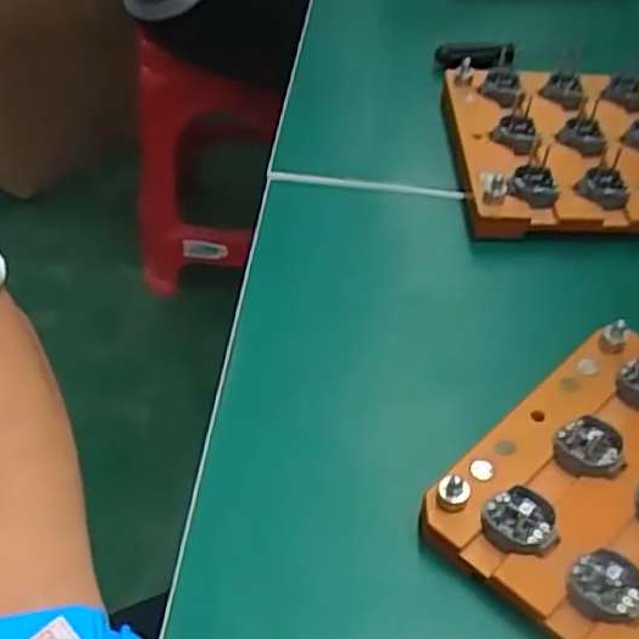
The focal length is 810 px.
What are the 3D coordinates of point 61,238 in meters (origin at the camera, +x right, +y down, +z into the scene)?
(-0.560, -0.170, 1.836)

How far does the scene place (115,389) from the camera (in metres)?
1.527

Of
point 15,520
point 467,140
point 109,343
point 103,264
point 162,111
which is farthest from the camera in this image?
point 103,264

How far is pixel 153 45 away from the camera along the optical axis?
1367mm

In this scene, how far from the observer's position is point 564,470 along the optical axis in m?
0.328

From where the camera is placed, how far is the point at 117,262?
70.02 inches

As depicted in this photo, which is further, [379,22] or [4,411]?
[379,22]

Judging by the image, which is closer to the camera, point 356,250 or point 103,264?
point 356,250

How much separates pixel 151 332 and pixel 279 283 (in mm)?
1250

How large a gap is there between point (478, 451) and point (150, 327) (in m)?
1.379

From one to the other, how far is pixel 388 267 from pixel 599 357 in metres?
0.116

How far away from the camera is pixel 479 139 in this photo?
19.68 inches

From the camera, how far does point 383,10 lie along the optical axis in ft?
3.025

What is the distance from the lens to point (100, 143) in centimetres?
164.8

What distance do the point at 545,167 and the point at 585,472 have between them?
0.668ft

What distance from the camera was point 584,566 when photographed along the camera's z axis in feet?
0.954

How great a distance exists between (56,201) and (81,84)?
30.8cm

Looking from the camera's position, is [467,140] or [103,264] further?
[103,264]

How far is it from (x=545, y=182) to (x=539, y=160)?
0.020m

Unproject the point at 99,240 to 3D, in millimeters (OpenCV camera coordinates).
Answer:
(-464, -160, 1781)

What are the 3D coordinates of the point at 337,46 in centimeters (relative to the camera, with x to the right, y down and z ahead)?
(2.3, -32.4, 103.1)

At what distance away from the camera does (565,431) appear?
1.103 feet

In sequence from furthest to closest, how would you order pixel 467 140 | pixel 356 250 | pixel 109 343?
pixel 109 343 > pixel 467 140 > pixel 356 250
